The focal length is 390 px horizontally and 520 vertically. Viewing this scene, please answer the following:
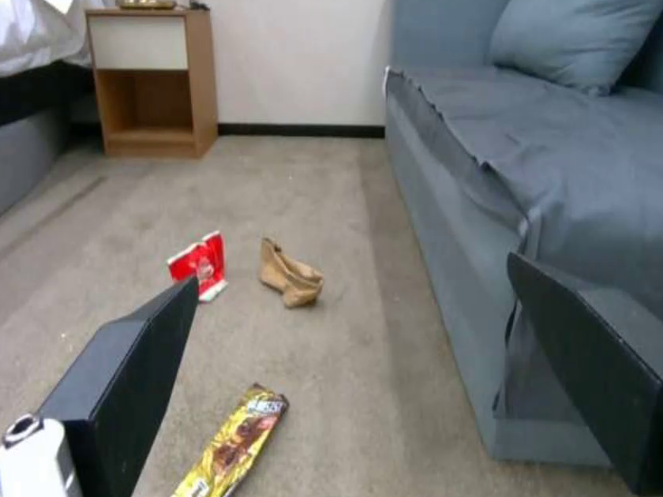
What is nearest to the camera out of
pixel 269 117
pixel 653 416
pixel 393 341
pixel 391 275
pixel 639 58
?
pixel 653 416

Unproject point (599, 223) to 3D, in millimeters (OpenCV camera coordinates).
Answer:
(267, -19, 390)

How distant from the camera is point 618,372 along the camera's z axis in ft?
0.28

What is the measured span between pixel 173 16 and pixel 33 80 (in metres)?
0.49

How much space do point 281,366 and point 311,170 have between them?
2.981ft

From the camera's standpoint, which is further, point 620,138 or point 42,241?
point 42,241

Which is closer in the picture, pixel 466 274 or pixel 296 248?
pixel 466 274

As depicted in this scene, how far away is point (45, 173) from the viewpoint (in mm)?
1392

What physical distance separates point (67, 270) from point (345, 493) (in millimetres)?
791

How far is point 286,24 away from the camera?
173.5 centimetres

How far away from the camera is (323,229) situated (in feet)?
3.68

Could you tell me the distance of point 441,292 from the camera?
74.3 cm

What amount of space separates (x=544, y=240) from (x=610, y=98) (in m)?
0.76

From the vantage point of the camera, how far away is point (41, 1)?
1176 millimetres

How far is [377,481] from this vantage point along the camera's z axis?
20.96 inches

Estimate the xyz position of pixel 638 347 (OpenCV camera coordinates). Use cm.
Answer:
(6.2, 1.5, 8.0)

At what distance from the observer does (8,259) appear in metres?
0.95

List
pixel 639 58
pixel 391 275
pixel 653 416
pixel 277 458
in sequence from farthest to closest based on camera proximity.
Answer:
pixel 639 58 → pixel 391 275 → pixel 277 458 → pixel 653 416

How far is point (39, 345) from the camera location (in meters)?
0.72

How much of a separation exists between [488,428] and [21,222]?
1.28m

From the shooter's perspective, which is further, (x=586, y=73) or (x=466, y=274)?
(x=586, y=73)

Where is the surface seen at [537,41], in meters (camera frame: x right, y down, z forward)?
(0.631, -0.477, 1.179)

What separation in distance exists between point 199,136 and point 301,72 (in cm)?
52.7
